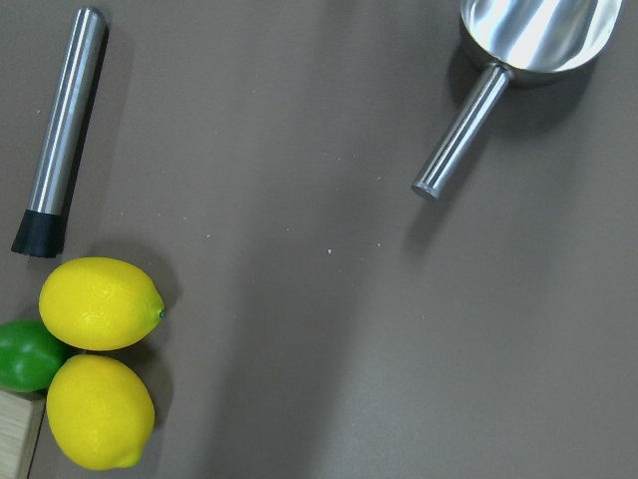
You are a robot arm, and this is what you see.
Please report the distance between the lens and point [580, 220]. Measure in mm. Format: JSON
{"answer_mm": 320}
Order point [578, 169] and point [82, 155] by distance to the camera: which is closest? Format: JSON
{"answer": "point [578, 169]"}
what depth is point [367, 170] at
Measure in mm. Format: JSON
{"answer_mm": 346}
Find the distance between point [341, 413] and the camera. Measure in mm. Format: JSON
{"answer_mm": 341}
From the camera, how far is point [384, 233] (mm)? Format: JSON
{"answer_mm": 342}
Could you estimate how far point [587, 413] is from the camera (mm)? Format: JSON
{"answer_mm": 313}
